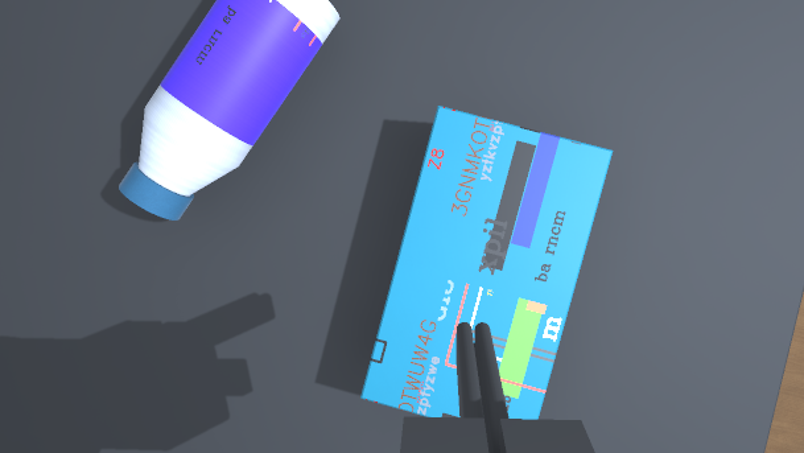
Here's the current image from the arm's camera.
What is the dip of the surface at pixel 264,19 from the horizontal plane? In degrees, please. roughly 19 deg
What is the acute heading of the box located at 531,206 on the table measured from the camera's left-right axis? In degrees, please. roughly 75 deg
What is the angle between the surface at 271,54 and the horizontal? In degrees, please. roughly 44 deg
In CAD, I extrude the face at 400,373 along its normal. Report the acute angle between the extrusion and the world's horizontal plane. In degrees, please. roughly 90 deg
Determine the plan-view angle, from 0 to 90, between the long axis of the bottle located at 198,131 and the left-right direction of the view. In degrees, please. roughly 55 deg
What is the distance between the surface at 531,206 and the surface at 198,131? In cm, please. roughly 14.8cm
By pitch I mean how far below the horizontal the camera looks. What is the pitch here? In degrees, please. roughly 85 deg
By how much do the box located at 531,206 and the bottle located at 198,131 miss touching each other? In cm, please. roughly 6.5cm
